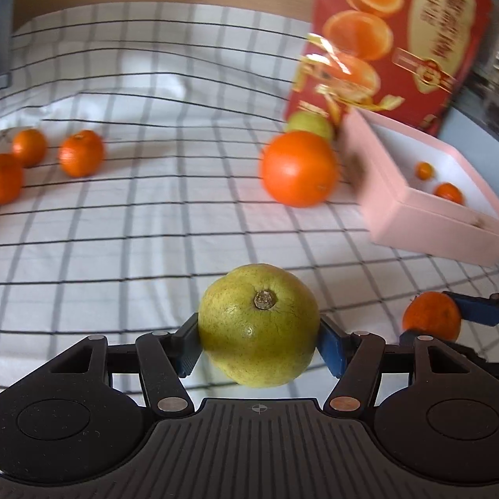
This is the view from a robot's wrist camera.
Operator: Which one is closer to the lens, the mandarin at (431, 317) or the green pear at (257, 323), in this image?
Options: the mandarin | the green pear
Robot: the green pear
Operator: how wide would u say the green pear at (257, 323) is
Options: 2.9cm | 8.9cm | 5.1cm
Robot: 5.1cm
